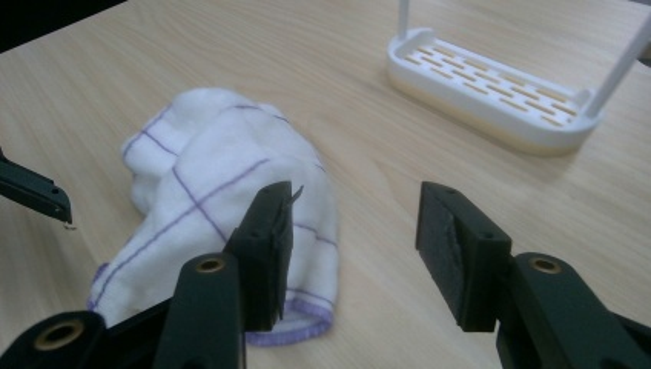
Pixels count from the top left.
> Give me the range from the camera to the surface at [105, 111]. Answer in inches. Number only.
12.2
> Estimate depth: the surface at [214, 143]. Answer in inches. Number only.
6.9
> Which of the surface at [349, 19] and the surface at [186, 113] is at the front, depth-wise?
surface at [186, 113]
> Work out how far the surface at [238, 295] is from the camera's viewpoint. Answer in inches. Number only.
2.3
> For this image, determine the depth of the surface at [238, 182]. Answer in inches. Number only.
6.4
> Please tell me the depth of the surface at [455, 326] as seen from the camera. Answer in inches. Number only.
6.9
